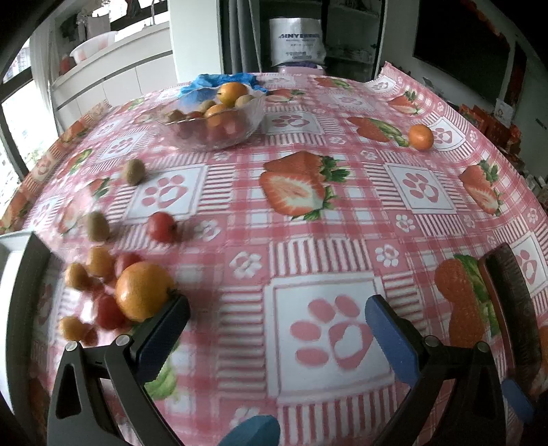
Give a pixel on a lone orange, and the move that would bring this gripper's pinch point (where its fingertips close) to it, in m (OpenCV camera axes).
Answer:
(421, 136), offset (0.191, -0.164, 0.079)

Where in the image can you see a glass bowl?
[219, 132]

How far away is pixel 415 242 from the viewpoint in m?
0.140

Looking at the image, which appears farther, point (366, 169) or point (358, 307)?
point (366, 169)

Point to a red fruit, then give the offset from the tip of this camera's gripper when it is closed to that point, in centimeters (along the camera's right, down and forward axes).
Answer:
[162,226], offset (-7.6, -4.0, -0.3)

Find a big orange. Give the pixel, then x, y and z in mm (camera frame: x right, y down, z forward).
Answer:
(144, 295), at (-67, 31, 89)

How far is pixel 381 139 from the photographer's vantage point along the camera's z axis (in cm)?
23.1

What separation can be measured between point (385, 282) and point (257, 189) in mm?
119

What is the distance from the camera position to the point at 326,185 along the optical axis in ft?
0.562

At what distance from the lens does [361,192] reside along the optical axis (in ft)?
0.554

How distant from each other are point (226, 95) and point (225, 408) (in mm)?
278

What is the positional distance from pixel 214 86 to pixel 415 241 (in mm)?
412

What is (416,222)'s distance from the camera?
151 mm

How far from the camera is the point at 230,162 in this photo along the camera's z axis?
0.629 feet

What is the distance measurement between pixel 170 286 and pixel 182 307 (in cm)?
1.6

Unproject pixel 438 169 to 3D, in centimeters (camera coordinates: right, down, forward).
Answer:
(20.7, -8.3, 20.2)

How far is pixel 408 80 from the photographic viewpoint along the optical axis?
29.1 cm

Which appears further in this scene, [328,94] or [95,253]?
[328,94]

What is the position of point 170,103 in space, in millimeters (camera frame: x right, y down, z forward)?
(-128, -157, 195)

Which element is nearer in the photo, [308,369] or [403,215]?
[308,369]

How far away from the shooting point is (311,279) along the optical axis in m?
0.123
